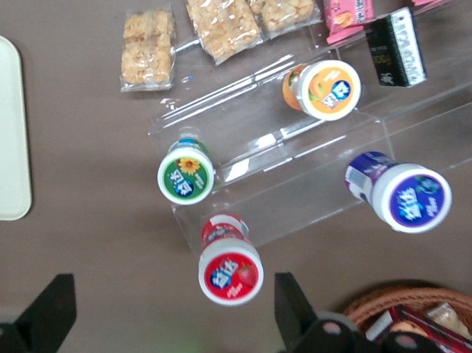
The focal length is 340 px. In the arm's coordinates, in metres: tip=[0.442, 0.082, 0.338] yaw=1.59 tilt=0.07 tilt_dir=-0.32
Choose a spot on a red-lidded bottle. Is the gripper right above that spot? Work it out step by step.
Red-lidded bottle: pixel (231, 270)
Spot straight below the gripper: (194, 177)
Offset right in the picture: about 0.032 m
Offset up in the picture: about -0.065 m
Picture right, in the arm's axes = (cos(yaw), sin(yaw)) = (cos(1.59), sin(1.59)) = (-0.019, 1.000)
Picture up, in the arm's axes = (-sin(yaw), cos(yaw)) = (-1.000, -0.019)
Move = offset right * picture right + offset up * picture up = 0.032 * (-0.019, 1.000) + (-0.065) * (-1.000, -0.019) = (0.064, 0.033) m
Target = tip + move = (0.442, 0.082) + (0.064, 0.033) = (0.506, 0.115) m
Distance to move = sqrt(0.064^2 + 0.033^2) = 0.072 m
Lined up (within 0.02 m)? 0.072 >= 0.02, so no
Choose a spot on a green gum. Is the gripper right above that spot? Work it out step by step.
Green gum: pixel (188, 176)
Spot straight below the gripper: (194, 177)
Offset right in the picture: about -0.006 m
Offset up in the picture: about 0.001 m
Picture right, in the arm's axes = (cos(yaw), sin(yaw)) = (cos(1.59), sin(1.59)) = (-0.019, 1.000)
Picture up, in the arm's axes = (-sin(yaw), cos(yaw)) = (-1.000, -0.019)
Move = offset right * picture right + offset up * picture up = -0.006 * (-0.019, 1.000) + 0.001 * (-1.000, -0.019) = (-0.001, -0.006) m
Target = tip + move = (0.442, 0.082) + (-0.001, -0.006) = (0.441, 0.076) m
Distance to move = sqrt((-0.001)^2 + (-0.006)^2) = 0.006 m
Lined up (within 0.02 m)? 0.006 < 0.02, so yes
